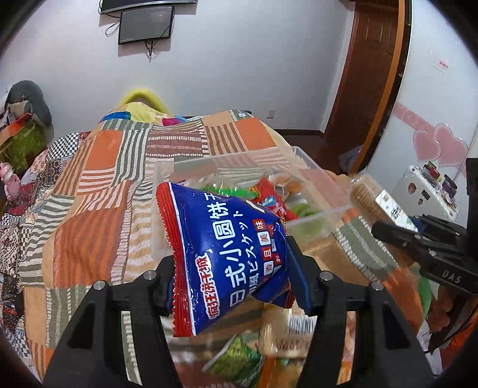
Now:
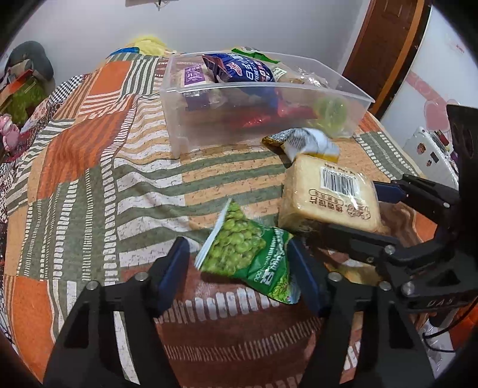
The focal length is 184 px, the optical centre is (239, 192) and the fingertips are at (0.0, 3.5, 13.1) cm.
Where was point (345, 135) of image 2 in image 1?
[324, 234]
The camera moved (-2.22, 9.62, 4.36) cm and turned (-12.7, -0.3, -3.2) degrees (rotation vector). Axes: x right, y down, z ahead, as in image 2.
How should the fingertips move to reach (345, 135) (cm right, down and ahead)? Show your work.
Match in image 1: (324, 234)
Lens distortion: too large to triangulate
Depth by eye ≈ 21.8 cm
Right of the camera ≈ 14.9 cm
Down from the camera ≈ -8.1 cm
Offset = (right, down, depth) - fingertips = (14.9, -8.1, 21.8) - (0.0, 3.5, 13.1) = (14.9, -11.6, 8.7) cm
If I closed now, would that point be between the fingertips? no
